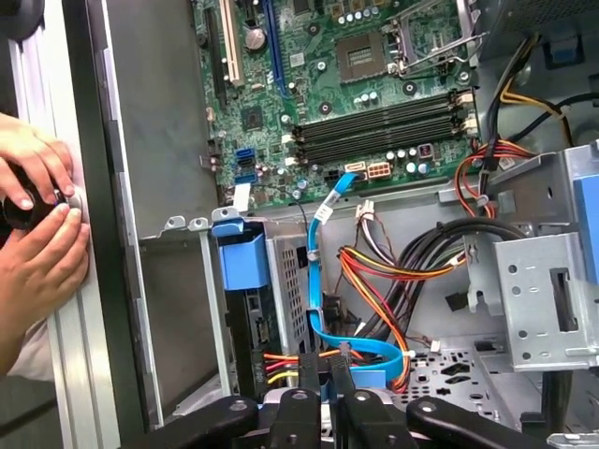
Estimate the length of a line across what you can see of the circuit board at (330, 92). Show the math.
Real size ≈ 24.3 cm
Edge pixels: (207, 106), (469, 77)
Apparent size = √((469 − 207)² + (106 − 77)²) = 264 px
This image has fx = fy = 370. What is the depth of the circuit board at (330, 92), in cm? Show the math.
Distance from the camera = focal length × real size ÷ apparent size = 370 × 24.3 ÷ 264 = 34.1 cm
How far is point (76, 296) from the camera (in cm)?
44.7
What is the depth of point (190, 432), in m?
0.092
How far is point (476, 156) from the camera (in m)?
0.277
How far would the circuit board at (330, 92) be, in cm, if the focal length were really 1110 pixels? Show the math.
Distance from the camera = focal length × real size ÷ apparent size = 1110 × 24.3 ÷ 264 = 102.2 cm
